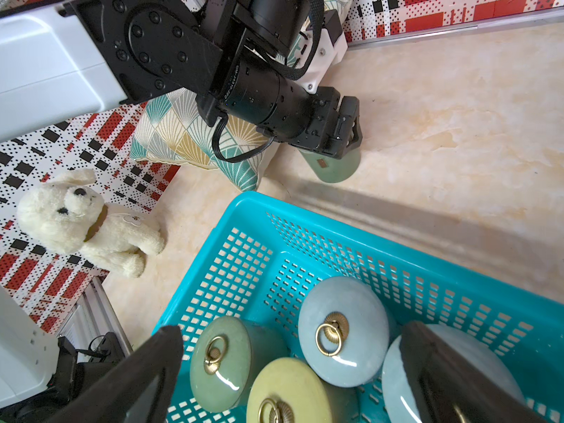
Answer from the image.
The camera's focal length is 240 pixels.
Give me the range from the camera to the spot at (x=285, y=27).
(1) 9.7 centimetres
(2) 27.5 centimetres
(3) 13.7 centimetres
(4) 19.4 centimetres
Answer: 4
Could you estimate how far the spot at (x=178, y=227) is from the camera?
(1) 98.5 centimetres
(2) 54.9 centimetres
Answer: 2
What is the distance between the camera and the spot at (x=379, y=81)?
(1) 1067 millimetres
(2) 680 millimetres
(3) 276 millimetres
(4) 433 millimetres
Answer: 4
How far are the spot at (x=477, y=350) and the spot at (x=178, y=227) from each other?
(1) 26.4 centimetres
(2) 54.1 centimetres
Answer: 2
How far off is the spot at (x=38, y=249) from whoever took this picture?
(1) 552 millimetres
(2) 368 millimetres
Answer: 1
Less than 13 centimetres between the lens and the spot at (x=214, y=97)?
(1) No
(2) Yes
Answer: 1
